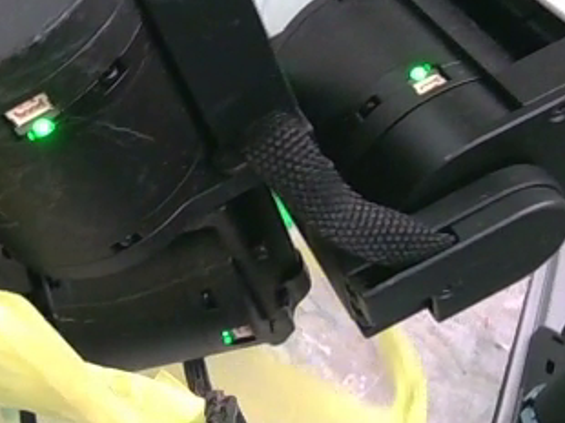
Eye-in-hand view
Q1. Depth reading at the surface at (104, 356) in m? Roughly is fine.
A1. 0.17 m

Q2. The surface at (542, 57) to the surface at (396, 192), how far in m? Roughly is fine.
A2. 0.04 m

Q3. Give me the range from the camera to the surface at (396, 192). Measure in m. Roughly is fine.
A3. 0.16 m

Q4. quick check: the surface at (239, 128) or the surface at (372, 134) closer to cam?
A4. the surface at (239, 128)

